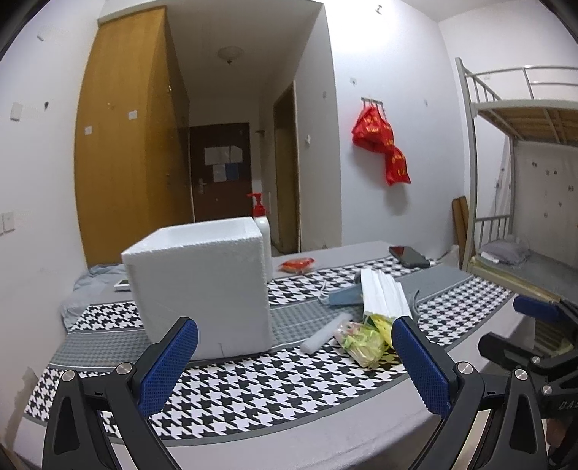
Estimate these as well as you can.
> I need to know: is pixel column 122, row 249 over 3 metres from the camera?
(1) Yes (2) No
(2) No
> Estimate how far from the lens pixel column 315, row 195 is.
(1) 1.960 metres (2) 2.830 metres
(1) 1.960 metres
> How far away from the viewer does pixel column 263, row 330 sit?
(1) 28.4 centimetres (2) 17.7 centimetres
(1) 28.4 centimetres
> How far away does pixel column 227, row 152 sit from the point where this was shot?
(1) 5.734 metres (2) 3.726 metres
(2) 3.726 metres
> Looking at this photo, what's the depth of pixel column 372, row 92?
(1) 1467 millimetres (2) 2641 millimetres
(1) 1467 millimetres
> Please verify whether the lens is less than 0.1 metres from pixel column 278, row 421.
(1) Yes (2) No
(2) No
